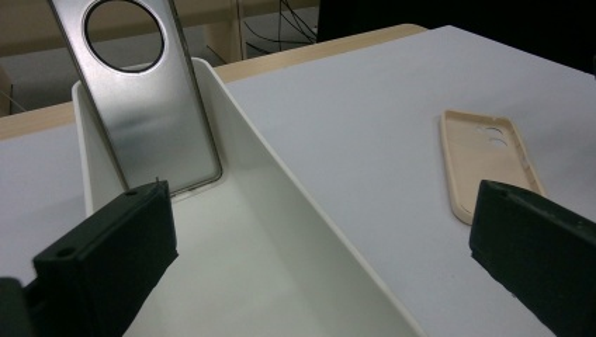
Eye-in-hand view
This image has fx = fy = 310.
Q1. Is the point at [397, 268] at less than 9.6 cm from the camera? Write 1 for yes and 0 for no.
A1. 0

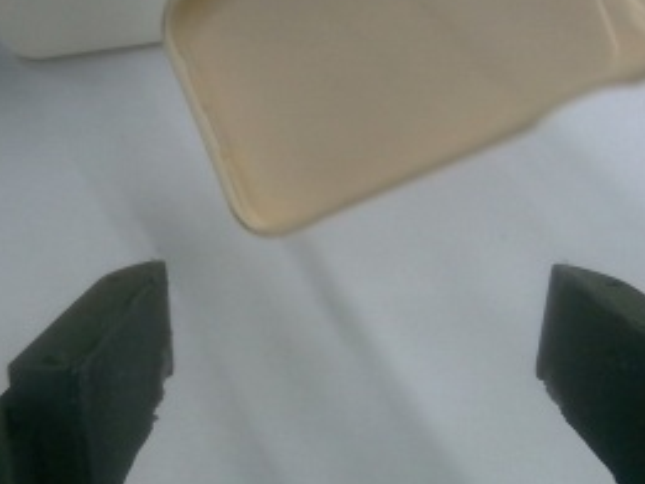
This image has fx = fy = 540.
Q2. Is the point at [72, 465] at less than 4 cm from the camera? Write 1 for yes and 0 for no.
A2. 0

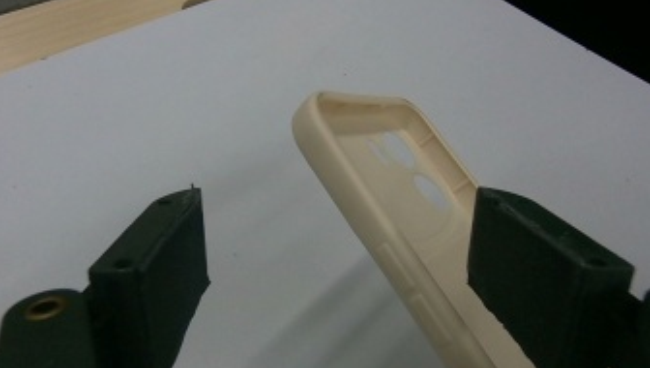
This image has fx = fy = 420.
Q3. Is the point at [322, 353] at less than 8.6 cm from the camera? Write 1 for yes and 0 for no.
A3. 0

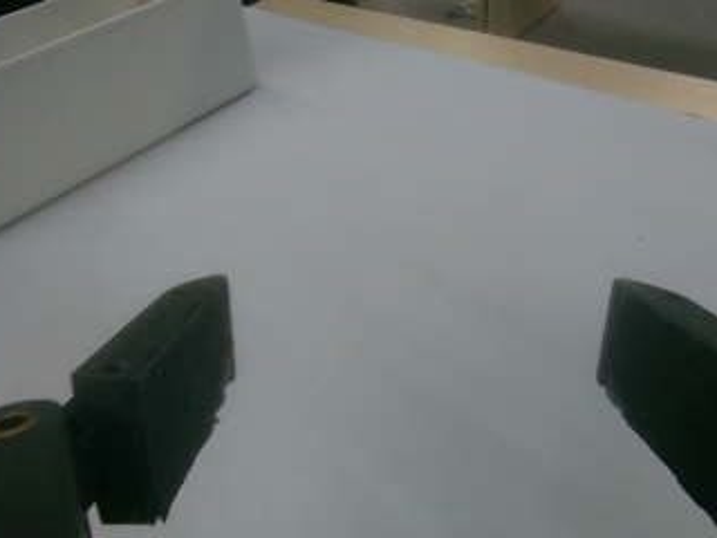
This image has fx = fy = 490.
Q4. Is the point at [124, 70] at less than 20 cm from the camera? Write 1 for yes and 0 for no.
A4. 0

